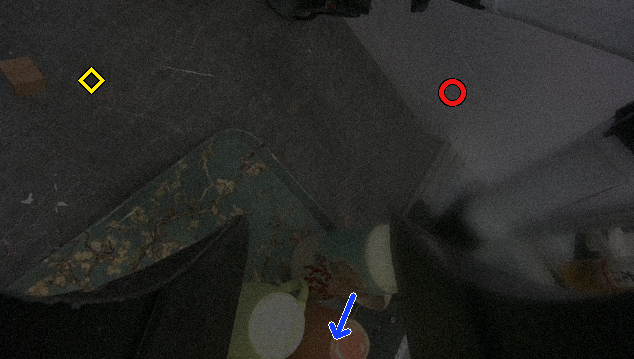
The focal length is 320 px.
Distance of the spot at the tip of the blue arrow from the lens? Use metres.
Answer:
The distance from the camera to the spot at the tip of the blue arrow is 0.320 meters.
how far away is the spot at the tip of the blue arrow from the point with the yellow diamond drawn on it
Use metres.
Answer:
From the point with the yellow diamond drawn on it to the spot at the tip of the blue arrow it is 0.385 meters.
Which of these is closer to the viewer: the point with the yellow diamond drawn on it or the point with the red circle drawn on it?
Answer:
Comparing the point with the yellow diamond drawn on it with the point with the red circle drawn on it, the nearer to the camera is the point with the yellow diamond drawn on it.
